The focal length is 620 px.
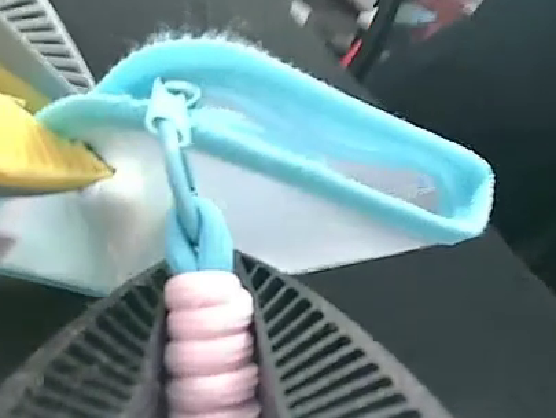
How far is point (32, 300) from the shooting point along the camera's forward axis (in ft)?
1.014

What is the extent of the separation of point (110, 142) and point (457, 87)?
2.237ft

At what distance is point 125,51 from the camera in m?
0.487

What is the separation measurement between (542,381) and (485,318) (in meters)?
0.052

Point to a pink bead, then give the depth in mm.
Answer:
(207, 367), 108 mm

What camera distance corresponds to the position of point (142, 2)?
55.0cm

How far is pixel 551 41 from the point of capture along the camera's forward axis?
0.678 metres

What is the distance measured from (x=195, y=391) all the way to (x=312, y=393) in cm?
2.2

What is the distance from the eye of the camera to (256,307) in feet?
0.379

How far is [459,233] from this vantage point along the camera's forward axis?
7.12 inches

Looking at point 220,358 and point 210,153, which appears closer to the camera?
point 220,358

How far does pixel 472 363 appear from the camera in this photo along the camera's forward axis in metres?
0.415

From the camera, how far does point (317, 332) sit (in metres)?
0.107

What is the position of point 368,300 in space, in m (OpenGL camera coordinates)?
(0.059, -0.059, -0.413)

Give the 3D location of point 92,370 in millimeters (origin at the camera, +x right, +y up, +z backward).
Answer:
(-28, -24, -96)

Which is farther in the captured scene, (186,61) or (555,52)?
(555,52)

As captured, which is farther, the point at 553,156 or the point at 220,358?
the point at 553,156

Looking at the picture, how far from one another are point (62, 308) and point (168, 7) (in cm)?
34.2
